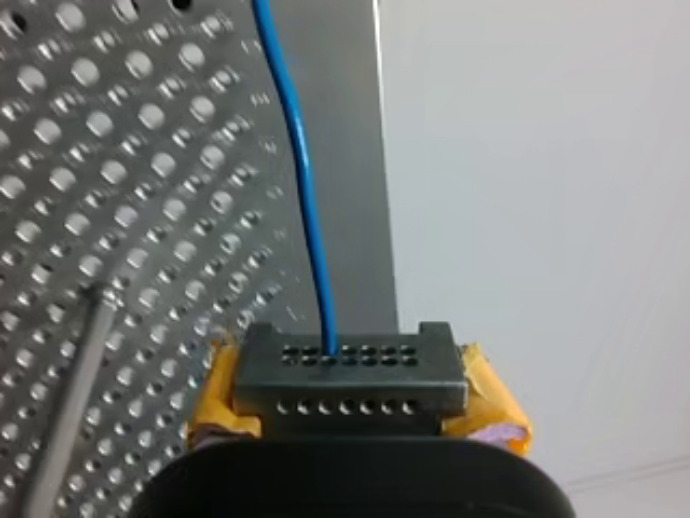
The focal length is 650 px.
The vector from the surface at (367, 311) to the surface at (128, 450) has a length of 14.0cm.
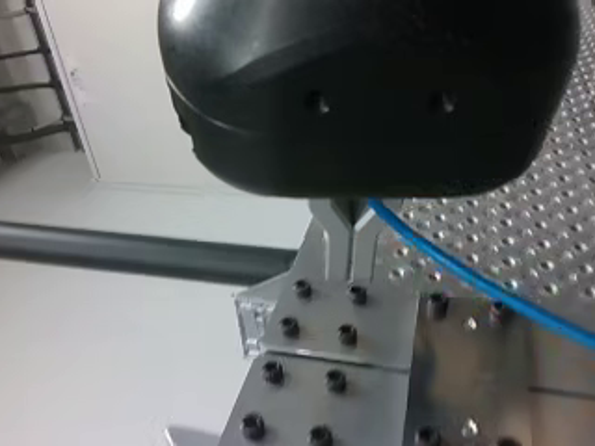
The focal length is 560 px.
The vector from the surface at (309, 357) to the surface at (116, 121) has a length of 153.8cm.
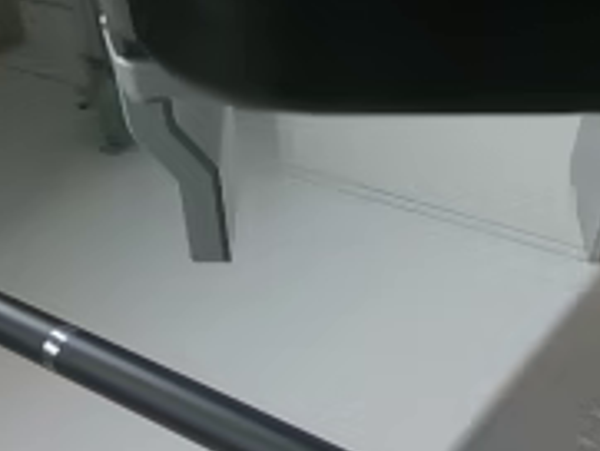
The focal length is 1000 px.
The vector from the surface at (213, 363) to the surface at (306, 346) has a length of 14.5cm.
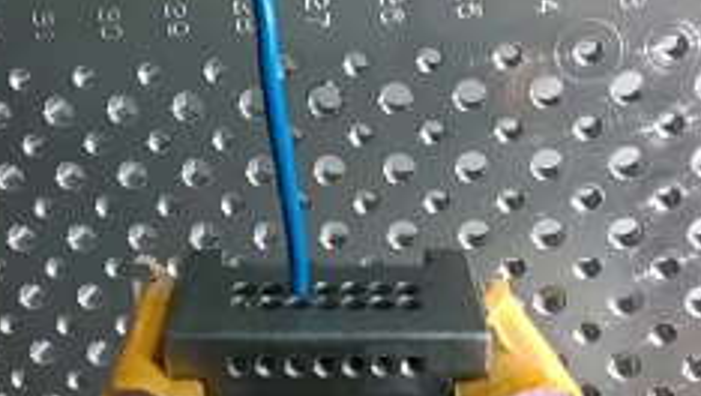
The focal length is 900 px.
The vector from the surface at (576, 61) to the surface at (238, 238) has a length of 10.8cm.
